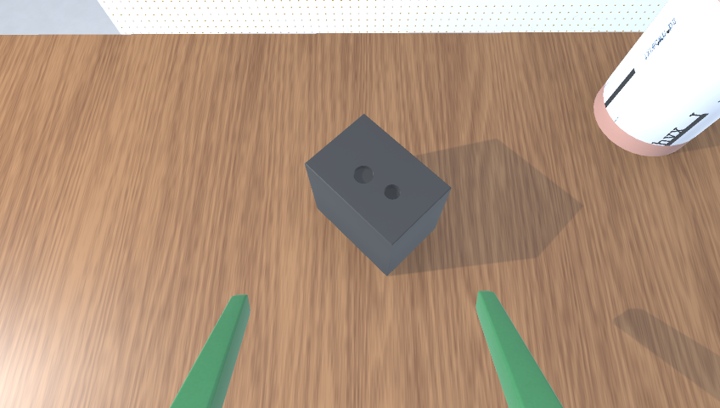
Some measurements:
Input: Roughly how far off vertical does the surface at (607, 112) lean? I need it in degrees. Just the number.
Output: 1
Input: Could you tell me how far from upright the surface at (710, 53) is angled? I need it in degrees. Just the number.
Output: 0
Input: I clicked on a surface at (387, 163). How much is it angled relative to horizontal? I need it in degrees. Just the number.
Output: 0
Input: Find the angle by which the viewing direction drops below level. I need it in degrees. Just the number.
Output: 67
